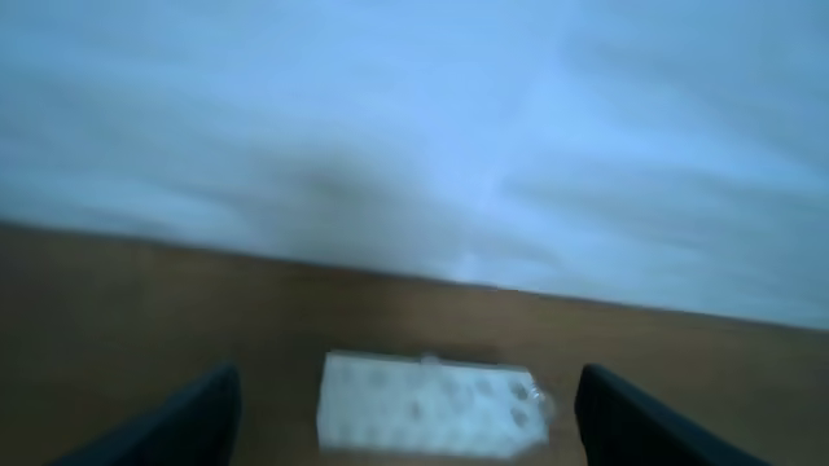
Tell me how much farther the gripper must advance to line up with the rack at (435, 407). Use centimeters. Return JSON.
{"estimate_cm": 16.6}

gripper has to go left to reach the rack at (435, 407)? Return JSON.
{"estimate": false}

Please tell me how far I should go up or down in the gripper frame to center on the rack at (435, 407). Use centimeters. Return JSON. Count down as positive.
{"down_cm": 19.7}

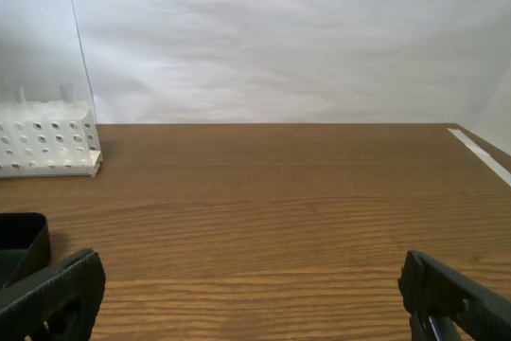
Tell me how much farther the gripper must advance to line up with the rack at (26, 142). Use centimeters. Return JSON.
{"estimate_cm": 29.6}

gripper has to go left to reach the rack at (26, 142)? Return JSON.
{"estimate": true}

